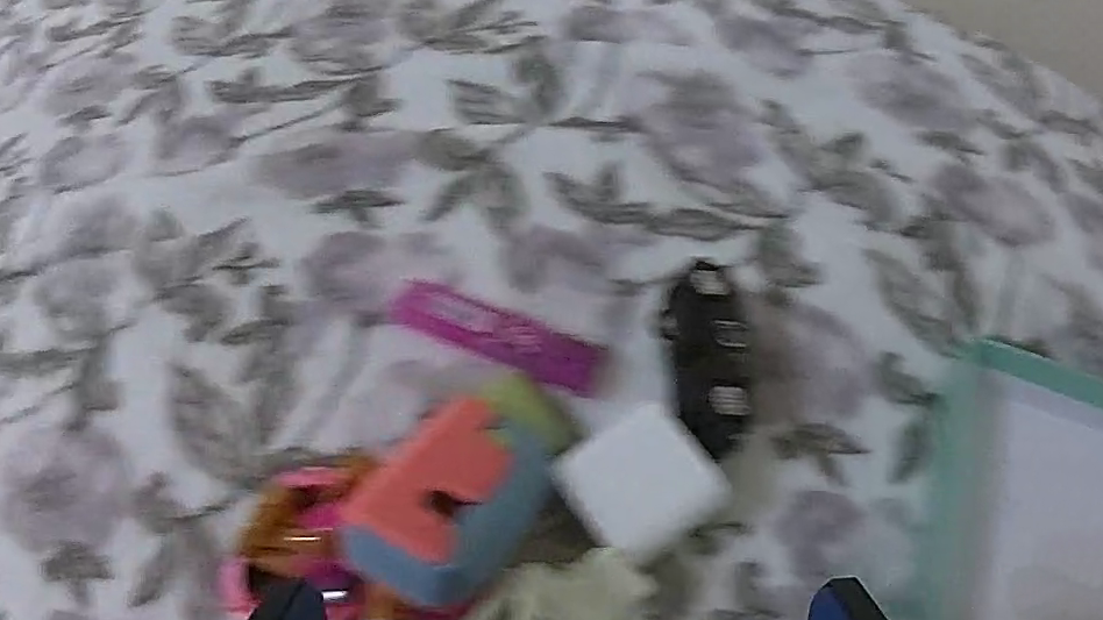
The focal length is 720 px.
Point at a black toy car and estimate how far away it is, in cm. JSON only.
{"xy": [704, 329], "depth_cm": 23.4}
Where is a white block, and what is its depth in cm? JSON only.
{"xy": [639, 482], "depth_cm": 21.7}
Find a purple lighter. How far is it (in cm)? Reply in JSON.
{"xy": [562, 361], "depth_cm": 25.1}
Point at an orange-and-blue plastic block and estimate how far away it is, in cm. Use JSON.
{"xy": [439, 519], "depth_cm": 18.0}
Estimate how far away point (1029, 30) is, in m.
0.350
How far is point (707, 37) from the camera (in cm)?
33.5
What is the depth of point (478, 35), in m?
0.337
